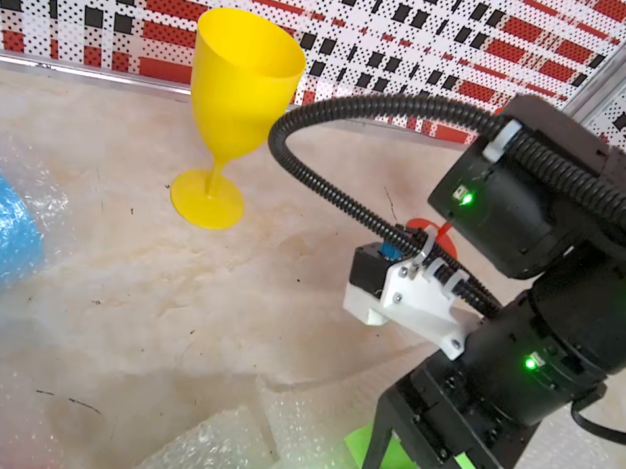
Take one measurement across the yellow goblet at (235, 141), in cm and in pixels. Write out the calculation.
True span ≈ 18.5 cm
Edge pixels: (222, 228), (256, 15)
Span in the image = sqrt((256 - 222)^2 + (228 - 15)^2) = 216 px
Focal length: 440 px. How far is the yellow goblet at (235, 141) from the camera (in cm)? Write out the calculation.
Distance from the camera = focal length * true span / span in the image = 440 * 18.5 / 216 = 37.7 cm
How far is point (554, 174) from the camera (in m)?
0.186
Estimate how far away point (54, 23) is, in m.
0.492
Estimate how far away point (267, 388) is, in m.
0.367
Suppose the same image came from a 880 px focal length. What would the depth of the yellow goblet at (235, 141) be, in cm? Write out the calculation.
Distance from the camera = focal length * true span / span in the image = 880 * 18.5 / 216 = 75.4 cm
